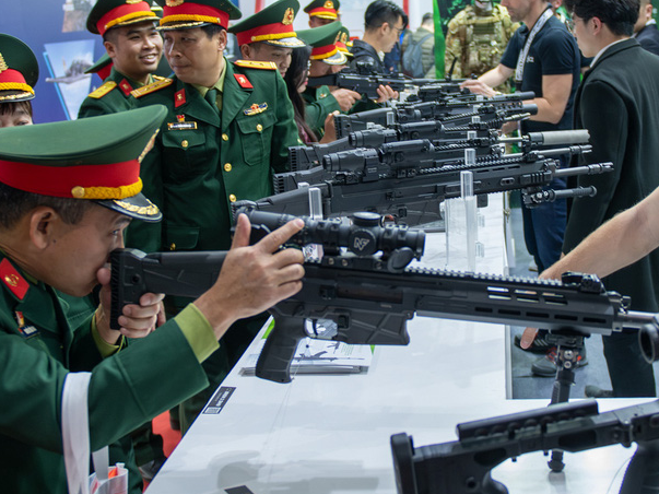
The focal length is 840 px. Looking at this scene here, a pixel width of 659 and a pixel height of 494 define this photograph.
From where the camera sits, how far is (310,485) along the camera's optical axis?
201 centimetres

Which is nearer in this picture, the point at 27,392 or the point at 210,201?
the point at 27,392

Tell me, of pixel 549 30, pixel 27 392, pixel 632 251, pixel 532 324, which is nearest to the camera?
pixel 27 392

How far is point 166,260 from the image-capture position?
2064 millimetres

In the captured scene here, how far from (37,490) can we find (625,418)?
4.13 ft

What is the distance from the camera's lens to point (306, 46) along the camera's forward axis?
569cm

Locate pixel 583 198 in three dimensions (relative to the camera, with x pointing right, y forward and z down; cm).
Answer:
(119, 390, -23)

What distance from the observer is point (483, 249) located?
4.05 m

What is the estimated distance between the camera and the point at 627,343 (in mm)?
3638

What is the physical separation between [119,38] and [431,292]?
3.24 m

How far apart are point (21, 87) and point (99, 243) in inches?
64.2

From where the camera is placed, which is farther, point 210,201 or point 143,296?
point 210,201

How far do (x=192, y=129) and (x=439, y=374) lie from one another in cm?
191

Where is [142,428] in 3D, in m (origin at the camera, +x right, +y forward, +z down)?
(-0.86, 3.90, 0.84)

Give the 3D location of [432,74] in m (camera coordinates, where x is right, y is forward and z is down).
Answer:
(1.42, 11.51, -2.38)

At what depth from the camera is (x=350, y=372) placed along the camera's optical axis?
106 inches

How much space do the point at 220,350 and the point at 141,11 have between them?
1.99 m

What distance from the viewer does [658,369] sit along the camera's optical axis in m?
5.29

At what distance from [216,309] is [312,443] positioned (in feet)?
1.93

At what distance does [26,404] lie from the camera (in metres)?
1.66

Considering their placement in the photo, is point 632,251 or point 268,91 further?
point 268,91

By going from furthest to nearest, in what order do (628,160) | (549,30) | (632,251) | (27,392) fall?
(549,30) → (628,160) → (632,251) → (27,392)

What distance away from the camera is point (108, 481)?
1905 mm
